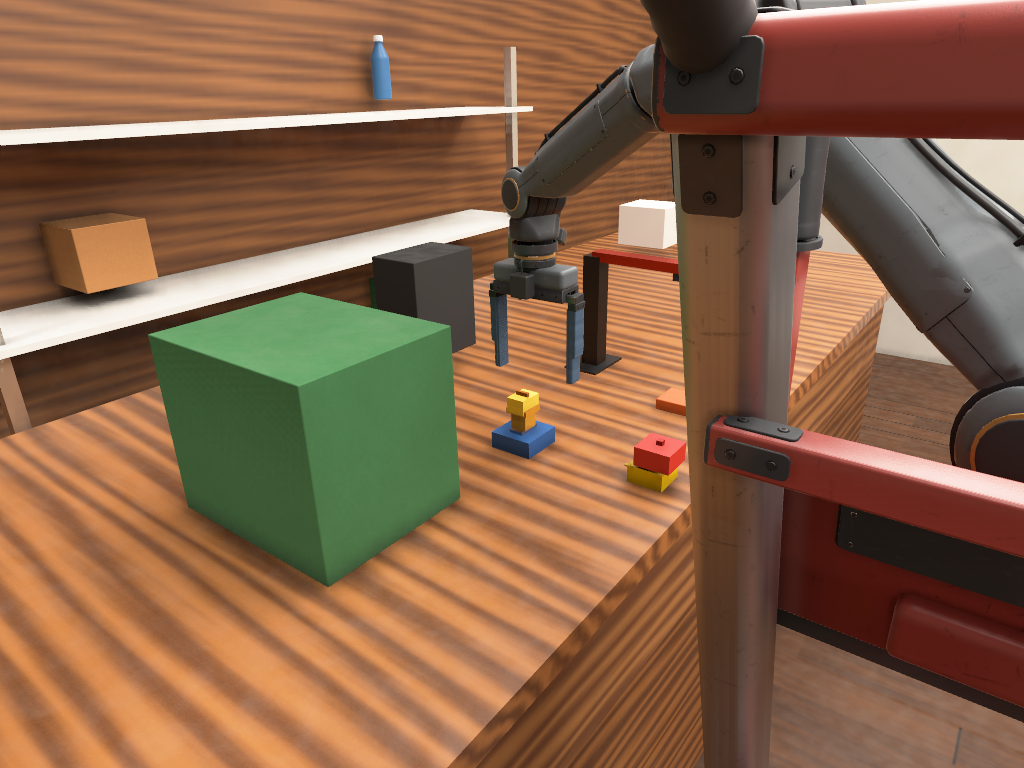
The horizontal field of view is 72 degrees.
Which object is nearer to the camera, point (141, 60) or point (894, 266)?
point (894, 266)

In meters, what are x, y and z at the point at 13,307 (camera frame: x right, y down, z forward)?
(-1.108, -0.170, 1.564)

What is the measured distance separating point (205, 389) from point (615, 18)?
9.891 ft

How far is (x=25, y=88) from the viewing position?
149.4 cm

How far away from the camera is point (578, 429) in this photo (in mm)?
1298

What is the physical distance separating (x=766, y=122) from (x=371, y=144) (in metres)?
2.147

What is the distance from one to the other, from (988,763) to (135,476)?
1999mm

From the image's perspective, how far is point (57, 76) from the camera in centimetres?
153.6

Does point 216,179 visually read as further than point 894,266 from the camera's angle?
Yes

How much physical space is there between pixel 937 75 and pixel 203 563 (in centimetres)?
96.5

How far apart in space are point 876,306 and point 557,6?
1805 millimetres

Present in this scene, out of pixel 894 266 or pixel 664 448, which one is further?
pixel 664 448

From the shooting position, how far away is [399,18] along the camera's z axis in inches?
88.64

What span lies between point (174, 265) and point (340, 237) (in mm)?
555

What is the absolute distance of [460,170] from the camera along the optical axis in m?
2.634

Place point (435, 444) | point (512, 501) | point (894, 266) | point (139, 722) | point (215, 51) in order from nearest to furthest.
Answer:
point (894, 266)
point (139, 722)
point (435, 444)
point (512, 501)
point (215, 51)

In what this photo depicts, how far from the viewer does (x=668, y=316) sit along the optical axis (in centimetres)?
192.0

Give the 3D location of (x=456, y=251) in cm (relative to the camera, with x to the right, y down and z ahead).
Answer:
(-11.7, -27.8, 147.8)

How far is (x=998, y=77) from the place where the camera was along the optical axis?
0.252 meters

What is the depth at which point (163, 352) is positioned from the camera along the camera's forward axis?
0.961 metres

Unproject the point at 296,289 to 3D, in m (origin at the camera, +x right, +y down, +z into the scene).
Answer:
(-0.661, -0.290, 2.159)

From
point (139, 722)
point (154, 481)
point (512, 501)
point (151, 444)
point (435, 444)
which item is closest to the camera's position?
point (139, 722)

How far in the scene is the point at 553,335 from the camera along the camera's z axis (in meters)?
1.794
